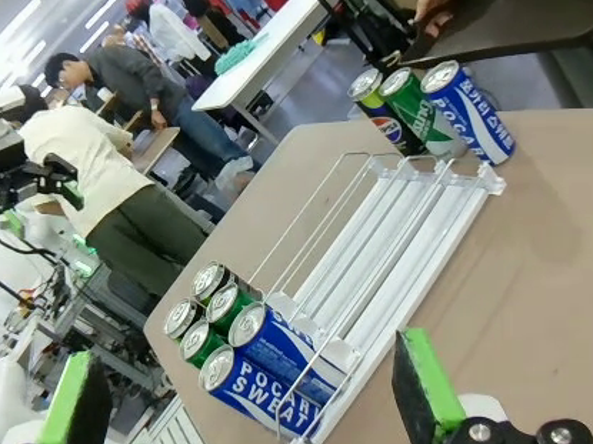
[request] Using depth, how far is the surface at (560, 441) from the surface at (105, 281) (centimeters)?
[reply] ~273.0 cm
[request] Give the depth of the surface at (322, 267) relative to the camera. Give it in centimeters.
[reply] ~72.5 cm
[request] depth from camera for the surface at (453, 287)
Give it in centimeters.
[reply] ~52.7 cm
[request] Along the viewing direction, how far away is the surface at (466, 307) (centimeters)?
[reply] ~49.7 cm
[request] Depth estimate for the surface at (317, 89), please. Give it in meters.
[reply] ~3.980 m
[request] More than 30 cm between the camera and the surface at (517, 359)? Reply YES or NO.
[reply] YES
